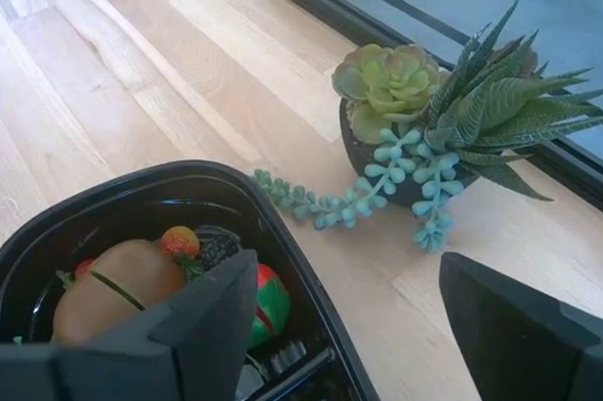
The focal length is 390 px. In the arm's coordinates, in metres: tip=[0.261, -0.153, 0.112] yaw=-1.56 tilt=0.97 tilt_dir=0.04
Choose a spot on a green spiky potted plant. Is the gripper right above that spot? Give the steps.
Green spiky potted plant: pixel (450, 122)
Spot straight below the gripper: (346, 350)
Offset right in the image ≈ 0.053 m
Offset up in the image ≈ 0.096 m
Image right, in the arm's axes = (cos(yaw), sin(yaw)) = (cos(-1.56), sin(-1.56)) = (0.011, -1.000)
Image up, in the arm's axes = (-sin(yaw), cos(yaw)) = (1.000, 0.011)
Move = offset right · image right + offset up · image up = 0.053 · (0.011, -1.000) + 0.096 · (1.000, 0.011) = (0.097, -0.052) m
Target = tip + move = (0.261, -0.153) + (0.097, -0.052) = (0.358, -0.205) m
Length of the move = √(0.097² + (-0.052)²) = 0.110 m
Lined up (within 0.02 m)? 0.110 ≥ 0.02, so no
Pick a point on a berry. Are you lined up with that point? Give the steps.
Berry: pixel (221, 247)
Spot straight below the gripper: (346, 350)
Offset right in the image ≈ -0.073 m
Offset up in the image ≈ 0.069 m
Image right, in the arm's axes = (cos(yaw), sin(yaw)) = (cos(-1.56), sin(-1.56)) = (0.011, -1.000)
Image up, in the arm's axes = (-sin(yaw), cos(yaw)) = (1.000, 0.011)
Move = offset right · image right + offset up · image up = -0.073 · (0.011, -1.000) + 0.069 · (1.000, 0.011) = (0.068, 0.074) m
Target = tip + move = (0.261, -0.153) + (0.068, 0.074) = (0.329, -0.079) m
Length of the move = √(0.068² + 0.074²) = 0.100 m
Lined up (within 0.02 m)? 0.100 ≥ 0.02, so no
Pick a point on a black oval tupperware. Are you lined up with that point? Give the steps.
Black oval tupperware: pixel (195, 194)
Spot straight below the gripper: (346, 350)
Offset right in the image ≈ -0.088 m
Offset up in the image ≈ 0.095 m
Image right, in the arm's axes = (cos(yaw), sin(yaw)) = (cos(-1.56), sin(-1.56)) = (0.011, -1.000)
Image up, in the arm's axes = (-sin(yaw), cos(yaw)) = (1.000, 0.011)
Move = offset right · image right + offset up · image up = -0.088 · (0.011, -1.000) + 0.095 · (1.000, 0.011) = (0.094, 0.089) m
Target = tip + move = (0.261, -0.153) + (0.094, 0.089) = (0.355, -0.064) m
Length of the move = √(0.094² + 0.089²) = 0.129 m
Lined up (within 0.02 m)? 0.129 ≥ 0.02, so no
